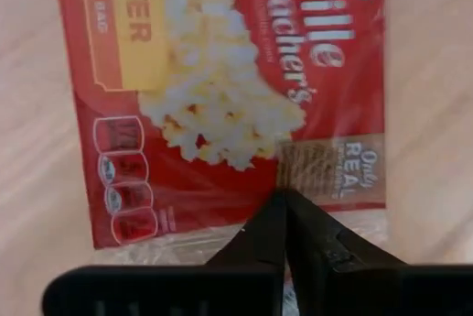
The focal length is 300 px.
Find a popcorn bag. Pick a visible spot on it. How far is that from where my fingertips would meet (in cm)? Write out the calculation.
Where the fingertips would meet: at (283, 206), depth ≈ 11.0 cm
Popcorn bag: at (228, 73), depth ≈ 9.9 cm
Forward = object depth - fingertip depth = 9.9 - 11.0 = -1.1 cm
Right of the fingertips ≈ -1.9 cm
Down from the fingertips ≈ -4.6 cm
Total distance = √(forward² + right² + down²) = √((-1.1)² + (-1.9)² + (-4.6)²) = 5.1 cm
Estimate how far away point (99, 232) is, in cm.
9.7
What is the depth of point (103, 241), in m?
0.098
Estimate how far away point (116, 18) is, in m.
0.091
